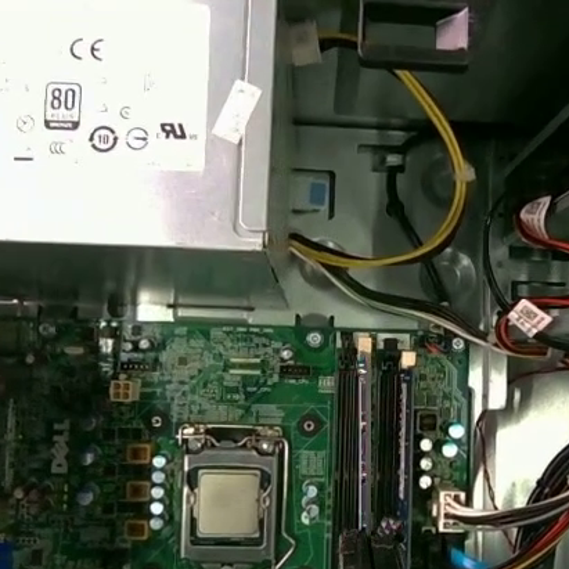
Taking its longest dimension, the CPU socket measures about 0.067 m.
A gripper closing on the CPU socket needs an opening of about 0.046 m.
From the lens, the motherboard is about 0.270 m away.
